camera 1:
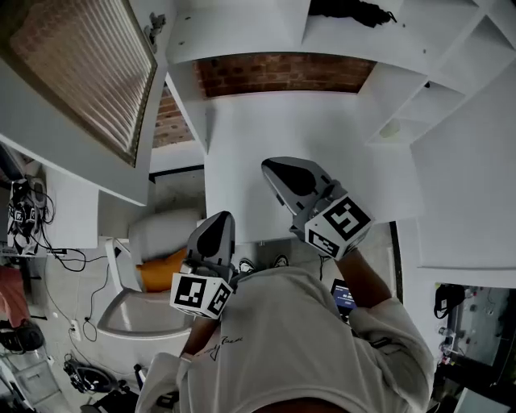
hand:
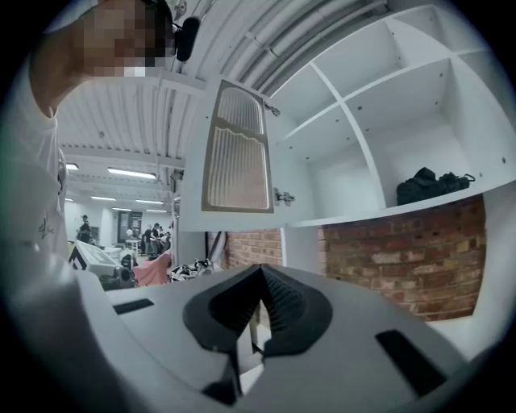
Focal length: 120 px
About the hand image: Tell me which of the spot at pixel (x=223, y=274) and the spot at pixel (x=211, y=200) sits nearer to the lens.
the spot at pixel (x=223, y=274)
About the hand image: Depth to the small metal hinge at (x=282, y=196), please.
41.4 cm
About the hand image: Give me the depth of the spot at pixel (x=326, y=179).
51.5 cm
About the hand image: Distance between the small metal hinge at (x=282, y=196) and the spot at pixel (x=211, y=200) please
23.7 cm
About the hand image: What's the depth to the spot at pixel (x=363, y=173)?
38.1 cm
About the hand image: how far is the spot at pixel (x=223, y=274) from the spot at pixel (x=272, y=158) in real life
41.7 cm
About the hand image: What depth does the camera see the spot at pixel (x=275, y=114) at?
52.2 cm
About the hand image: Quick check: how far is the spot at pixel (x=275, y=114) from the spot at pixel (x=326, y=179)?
39.7 cm
